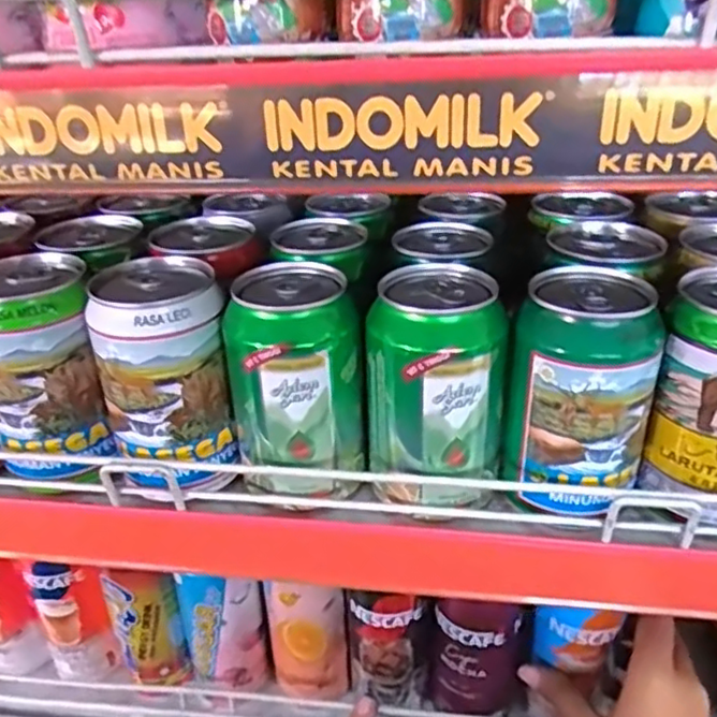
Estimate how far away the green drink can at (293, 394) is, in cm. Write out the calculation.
Endpoints: (288, 262), (298, 496)
True size ≈ 11.4 cm
Size in the image = √((298 - 288)² + (496 - 262)²) = 234 px
Focal length ≈ 690 px
Distance = focal length × true size / size in the image = 690 × 11.4 / 234 = 33.6 cm
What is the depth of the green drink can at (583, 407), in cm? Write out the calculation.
Endpoints: (600, 267), (558, 515)
True size ≈ 11.5 cm
Size in the image = √((600 - 558)² + (515 - 267)²) = 252 px
Distance = focal length × true size / size in the image = 690 × 11.5 / 252 = 31.5 cm
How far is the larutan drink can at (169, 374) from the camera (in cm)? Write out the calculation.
Endpoints: (162, 257), (184, 491)
True size ≈ 11.8 cm
Size in the image = √((184 - 162)² + (491 - 257)²) = 235 px
Distance = focal length × true size / size in the image = 690 × 11.8 / 235 = 34.6 cm
